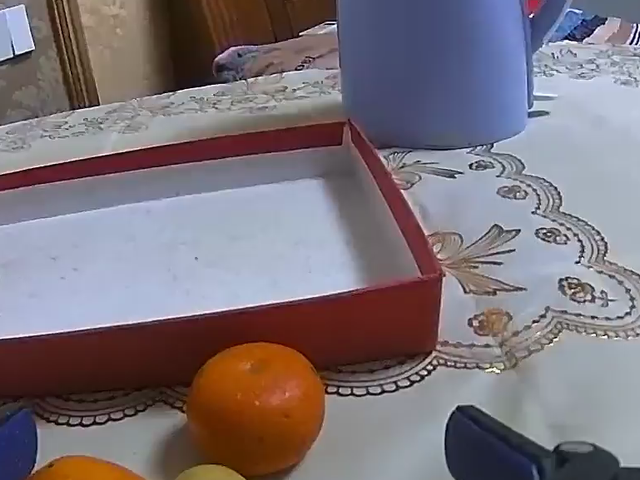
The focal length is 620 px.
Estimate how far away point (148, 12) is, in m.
1.27
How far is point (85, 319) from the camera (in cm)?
28.7
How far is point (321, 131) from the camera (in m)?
0.38
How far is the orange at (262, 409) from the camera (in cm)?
19.3
